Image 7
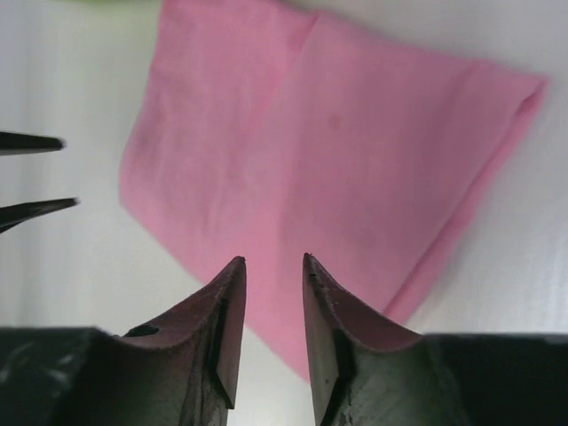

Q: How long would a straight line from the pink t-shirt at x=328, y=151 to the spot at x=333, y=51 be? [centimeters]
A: 6.4 cm or so.
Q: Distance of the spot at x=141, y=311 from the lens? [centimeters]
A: 33.6 cm from the camera.
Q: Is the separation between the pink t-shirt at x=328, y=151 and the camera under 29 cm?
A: yes
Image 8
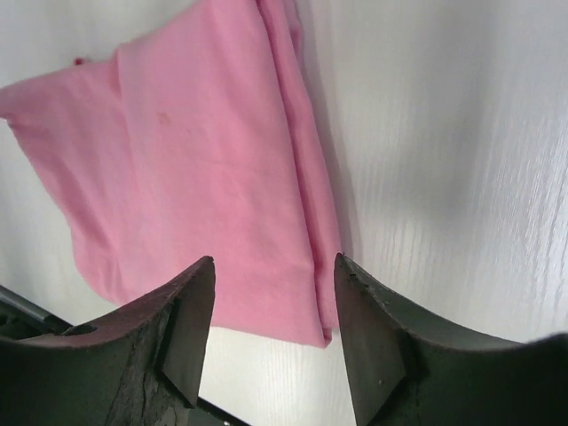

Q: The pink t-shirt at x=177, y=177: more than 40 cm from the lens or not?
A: no
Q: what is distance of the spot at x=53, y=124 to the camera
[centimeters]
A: Around 27.2 cm.
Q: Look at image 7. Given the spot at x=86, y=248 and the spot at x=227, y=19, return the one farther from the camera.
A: The spot at x=86, y=248, by depth.
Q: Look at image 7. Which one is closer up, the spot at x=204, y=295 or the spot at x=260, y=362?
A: The spot at x=204, y=295 is in front.
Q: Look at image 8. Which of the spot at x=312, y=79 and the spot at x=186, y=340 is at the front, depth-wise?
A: That would be the spot at x=186, y=340.
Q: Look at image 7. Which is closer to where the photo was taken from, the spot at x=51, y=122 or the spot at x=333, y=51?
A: Looks like the spot at x=333, y=51.
